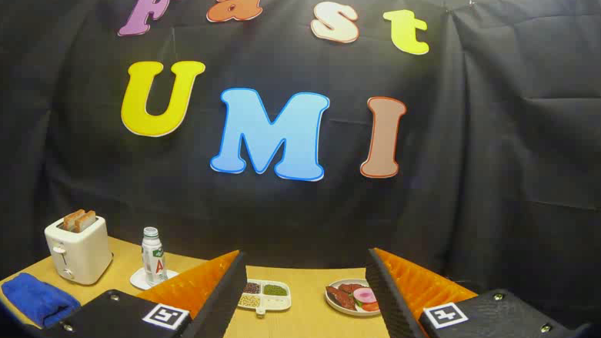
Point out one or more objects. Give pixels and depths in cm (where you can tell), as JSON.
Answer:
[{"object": "small white divided tray", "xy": [265, 296], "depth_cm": 55.1}, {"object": "blue towel", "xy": [38, 299]}, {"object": "small bottle", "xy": [152, 253], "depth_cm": 48.4}, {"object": "cream toaster", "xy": [78, 247]}]

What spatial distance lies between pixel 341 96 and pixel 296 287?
2.077ft

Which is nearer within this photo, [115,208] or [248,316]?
[248,316]

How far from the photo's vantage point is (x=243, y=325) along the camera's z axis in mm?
431

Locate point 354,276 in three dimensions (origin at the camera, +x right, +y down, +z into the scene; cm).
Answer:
(15.7, 37.0, 68.3)

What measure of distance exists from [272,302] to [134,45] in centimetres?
99.4

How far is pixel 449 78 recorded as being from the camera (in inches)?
27.82

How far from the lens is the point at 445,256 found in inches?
29.54

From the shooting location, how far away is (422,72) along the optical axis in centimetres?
71.3

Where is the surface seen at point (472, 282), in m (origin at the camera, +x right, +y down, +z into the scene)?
(0.557, 0.440, 0.606)

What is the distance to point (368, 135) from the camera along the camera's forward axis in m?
0.716

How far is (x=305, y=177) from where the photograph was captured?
2.327ft

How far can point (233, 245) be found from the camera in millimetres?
713

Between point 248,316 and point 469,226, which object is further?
point 469,226

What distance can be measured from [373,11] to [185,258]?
3.719 feet

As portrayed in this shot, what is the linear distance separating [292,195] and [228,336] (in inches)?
18.21

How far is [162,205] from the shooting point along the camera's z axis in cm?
68.6

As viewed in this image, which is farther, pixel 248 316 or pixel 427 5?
pixel 427 5
